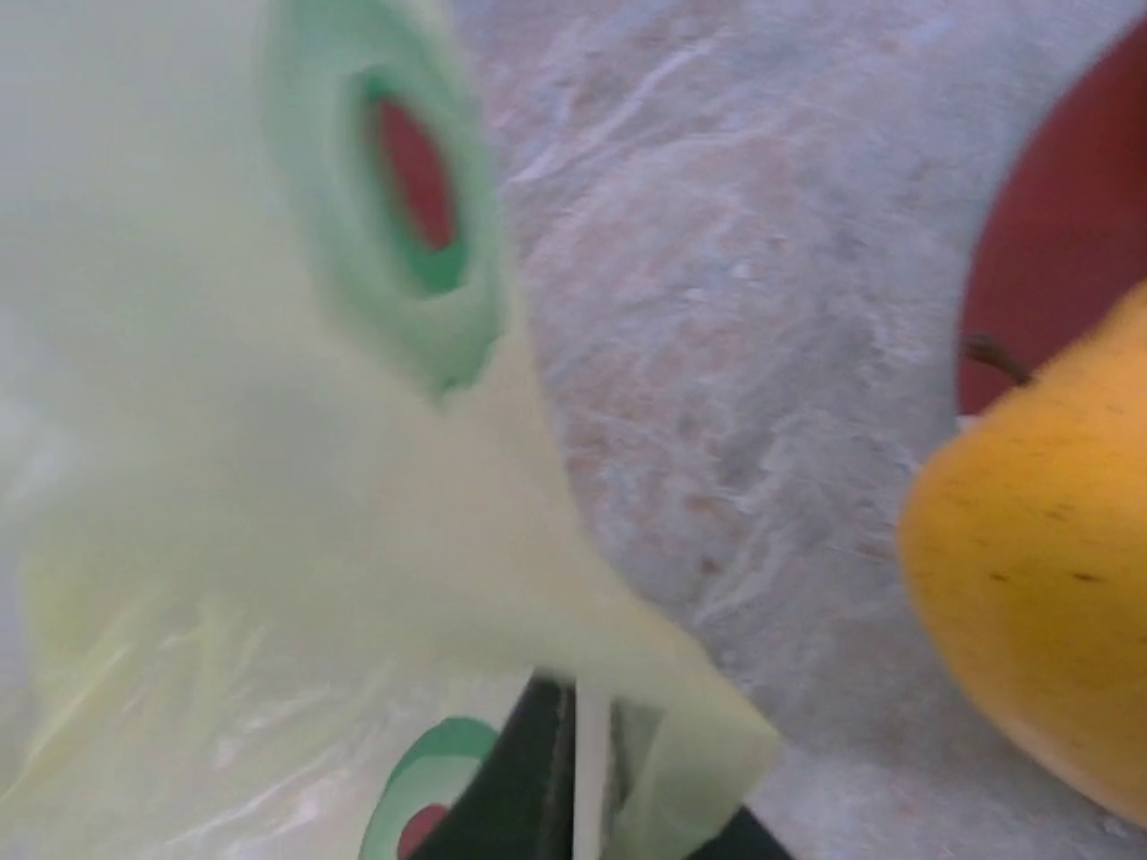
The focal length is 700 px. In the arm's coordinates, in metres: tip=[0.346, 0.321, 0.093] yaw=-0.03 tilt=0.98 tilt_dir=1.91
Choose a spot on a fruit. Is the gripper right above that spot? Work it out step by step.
Fruit: at (1026, 511)
Where the gripper would land: (766, 713)
Gap right in the picture ≈ 0.055 m
Gap up in the picture ≈ 0.020 m
Picture right, in the arm's axes = (cos(yaw), sin(yaw)) = (cos(-0.03), sin(-0.03)) = (1.000, -0.030)
Picture up, in the arm's axes = (-sin(yaw), cos(yaw)) = (0.030, 1.000)
Move = gap right · picture right + gap up · picture up = 0.055 · (1.000, -0.030) + 0.020 · (0.030, 1.000) = (0.056, 0.018) m
New position = tip + move = (0.346, 0.321) + (0.056, 0.018) = (0.402, 0.339) m
Length of the move = √(0.056² + 0.018²) = 0.059 m
Lined up (within 0.02 m)? 0.059 ≥ 0.02, so no
